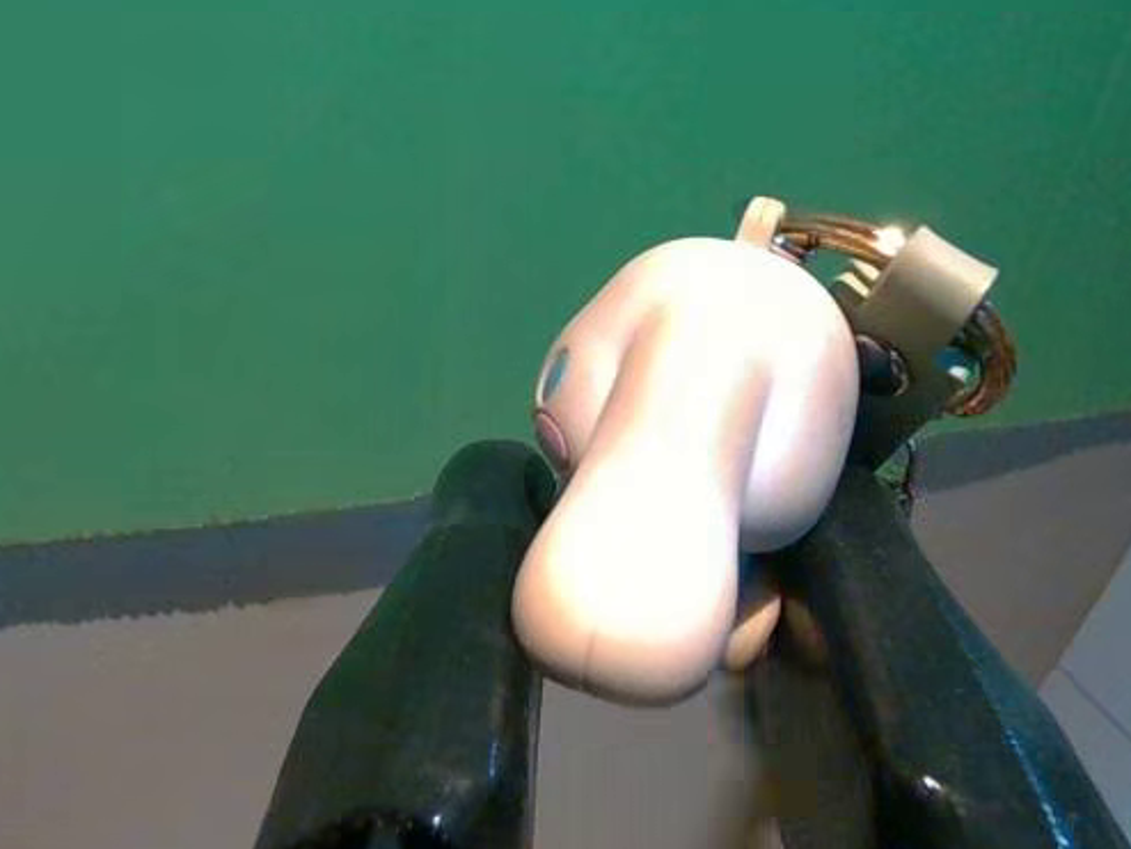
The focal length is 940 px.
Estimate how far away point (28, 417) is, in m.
0.270
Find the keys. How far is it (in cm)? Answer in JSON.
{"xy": [687, 449], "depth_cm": 6.8}
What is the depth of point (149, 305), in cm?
26.4
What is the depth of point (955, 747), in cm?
6.2
